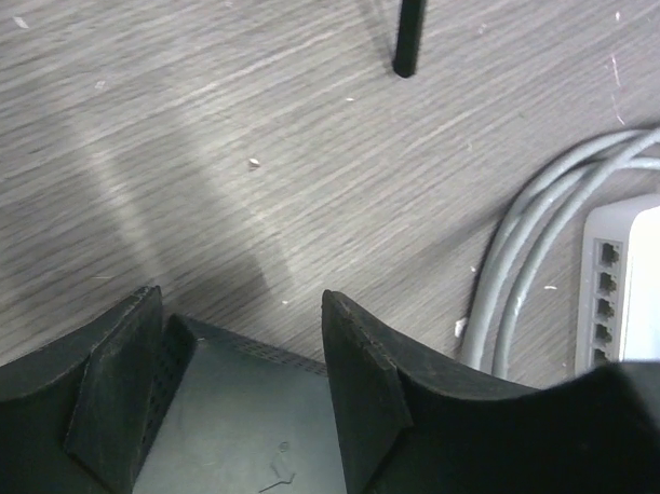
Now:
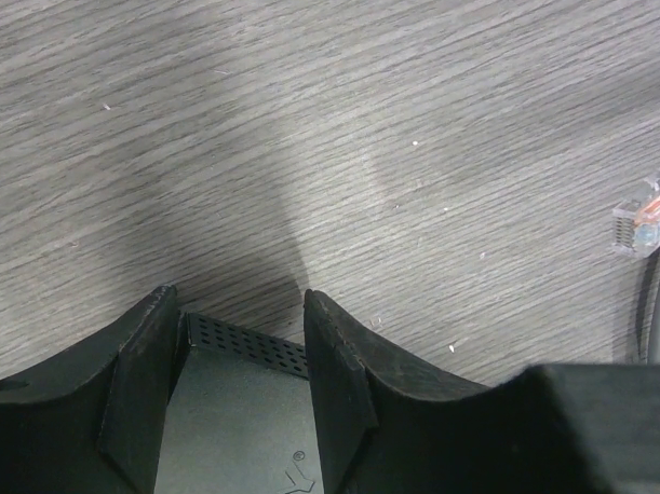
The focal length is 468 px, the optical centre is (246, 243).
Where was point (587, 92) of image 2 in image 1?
[411, 235]
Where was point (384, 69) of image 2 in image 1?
[250, 248]
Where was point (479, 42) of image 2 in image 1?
[325, 213]
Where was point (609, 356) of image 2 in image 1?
hidden
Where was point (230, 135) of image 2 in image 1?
hidden
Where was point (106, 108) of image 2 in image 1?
out of view
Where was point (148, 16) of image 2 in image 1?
[24, 240]
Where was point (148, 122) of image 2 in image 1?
[35, 335]
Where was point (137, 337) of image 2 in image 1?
on the gripper
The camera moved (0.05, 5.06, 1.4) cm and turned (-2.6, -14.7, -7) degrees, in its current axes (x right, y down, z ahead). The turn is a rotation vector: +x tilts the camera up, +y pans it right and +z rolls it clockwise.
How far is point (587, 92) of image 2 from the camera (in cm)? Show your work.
In image 1: (411, 235)
Lens distortion: small
Corrected for the turn = (411, 235) rotated by (2.6, 14.7, 7) degrees = (564, 242)
Shift in y = 242 - 92 = 150 px
Pixels from centre = 242 - 243 = -1 px
Depth = (focal length * move down - pixels from centre * move ahead) / shift = (468 * 5.06 - (-1) * 1.4) / 150 = (2368.08 - (-1.4)) / 150 = 2369.48 / 150 = 15.8 cm
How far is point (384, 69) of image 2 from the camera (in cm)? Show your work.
In image 1: (250, 248)
Lens distortion: small
Corrected for the turn = (250, 248) rotated by (2.6, 14.7, 7) degrees = (373, 235)
Shift in y = 235 - 69 = 166 px
Pixels from centre = 235 - 243 = -8 px
Depth = (focal length * move down - pixels from centre * move ahead) / shift = (468 * 5.06 - (-8) * 1.4) / 166 = (2368.08 - (-11.2)) / 166 = 2379.28 / 166 = 14.3 cm
